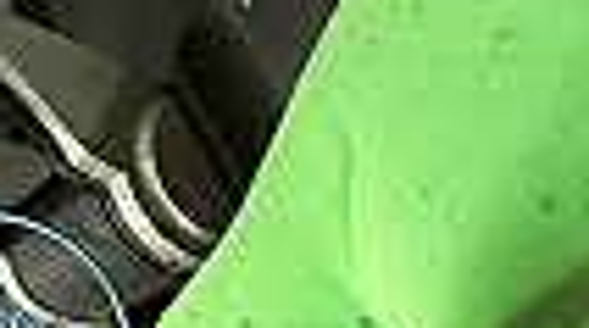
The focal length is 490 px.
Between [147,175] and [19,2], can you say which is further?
[19,2]

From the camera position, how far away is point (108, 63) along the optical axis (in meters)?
0.306

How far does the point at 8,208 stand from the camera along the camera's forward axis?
32.2cm

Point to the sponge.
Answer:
(547,147)

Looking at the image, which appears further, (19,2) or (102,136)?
(19,2)

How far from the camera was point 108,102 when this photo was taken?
11.57 inches

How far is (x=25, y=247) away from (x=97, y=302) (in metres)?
0.059

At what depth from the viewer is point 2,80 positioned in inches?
10.98

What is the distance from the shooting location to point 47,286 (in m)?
0.348

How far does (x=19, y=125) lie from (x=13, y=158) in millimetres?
19

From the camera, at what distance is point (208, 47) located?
32.4 cm

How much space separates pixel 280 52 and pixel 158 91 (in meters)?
0.081

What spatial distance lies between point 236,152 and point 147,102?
0.203ft

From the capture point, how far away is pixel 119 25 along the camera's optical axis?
0.414 m

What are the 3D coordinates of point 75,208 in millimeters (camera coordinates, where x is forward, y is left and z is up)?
(303, 128, -25)

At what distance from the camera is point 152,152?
11.40 inches

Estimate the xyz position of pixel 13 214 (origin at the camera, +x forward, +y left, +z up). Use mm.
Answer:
(322, 172, -30)
